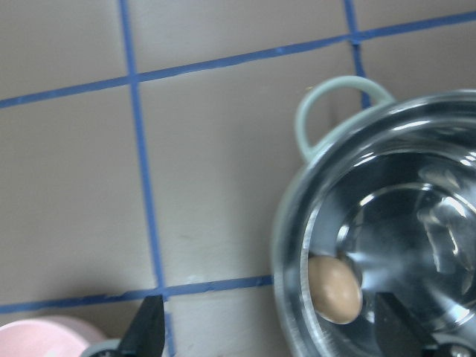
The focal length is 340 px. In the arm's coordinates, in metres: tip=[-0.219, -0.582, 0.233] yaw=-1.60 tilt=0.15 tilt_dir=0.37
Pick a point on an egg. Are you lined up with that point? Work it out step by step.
Egg: at (335, 288)
Spot straight below the gripper: (263, 235)
Error right in the image ≈ 0.061 m
Error up in the image ≈ -0.032 m
Image right, in the arm's axes = (cos(yaw), sin(yaw)) = (cos(-1.60), sin(-1.60)) = (-0.029, -1.000)
Image up, in the arm's axes = (-sin(yaw), cos(yaw)) = (1.000, -0.029)
Move = error right · image right + error up · image up = 0.061 · (-0.029, -1.000) + (-0.032) · (1.000, -0.029) = (-0.034, -0.060) m
Goal = tip + move = (-0.219, -0.582) + (-0.034, -0.060) = (-0.253, -0.642) m
Distance to move = √((-0.034)² + (-0.060)²) = 0.069 m
Lined up (within 0.02 m)? 0.069 ≥ 0.02, so no
